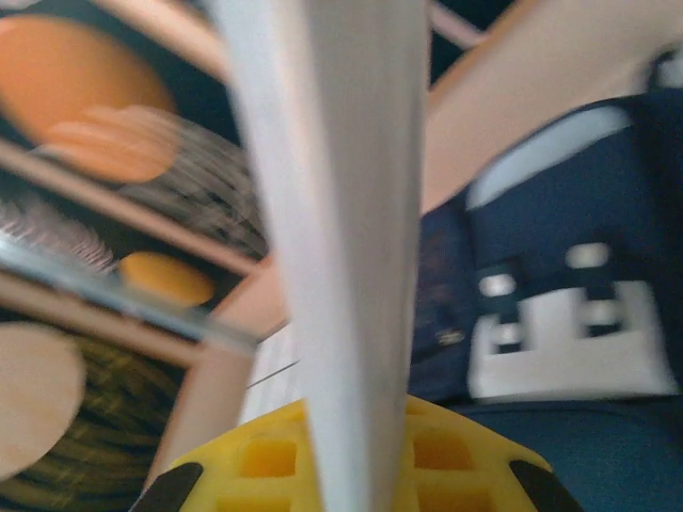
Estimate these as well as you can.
### Does the camera see the spot at pixel x=126, y=489 from a shorter distance than the spot at pixel x=124, y=310?
Yes.

### depth from camera for the spot at pixel x=236, y=250
No need to be exact.
71 centimetres.

### Report the point-to-point distance between the spot at pixel x=587, y=98 and the spot at pixel x=133, y=365. No need to be exact.
86 centimetres.

### Estimate the camera's range to the spot at pixel x=133, y=365. No need to be exact.
83 centimetres.

### Depth of the spot at pixel x=483, y=133 from the viewer? No need to be exact.
45 centimetres.

### What's the z-distance of the spot at pixel x=189, y=27 from the camera? No need to be exact.
42 centimetres.

### Find the depth of the spot at pixel x=587, y=98. No need to be exact.
40 centimetres.

### How much is the distance from the spot at pixel x=236, y=250 to the spot at pixel x=126, y=489? No need to be exact.
47 centimetres.

